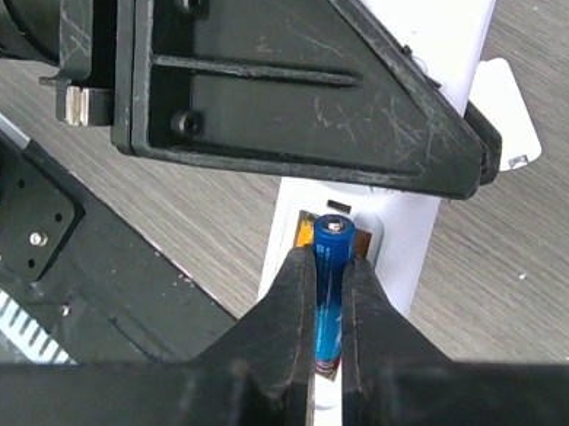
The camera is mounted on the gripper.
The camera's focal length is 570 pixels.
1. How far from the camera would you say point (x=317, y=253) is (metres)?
The camera is 0.141 m from point (x=317, y=253).
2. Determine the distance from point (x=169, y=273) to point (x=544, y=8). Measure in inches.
Best guess: 10.9 in.
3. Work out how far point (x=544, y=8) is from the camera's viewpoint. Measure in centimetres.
Its depth is about 29.2 cm.
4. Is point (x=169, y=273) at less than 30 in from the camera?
Yes
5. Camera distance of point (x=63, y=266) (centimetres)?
Close to 41.5 cm.
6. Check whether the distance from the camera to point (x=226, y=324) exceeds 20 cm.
Yes
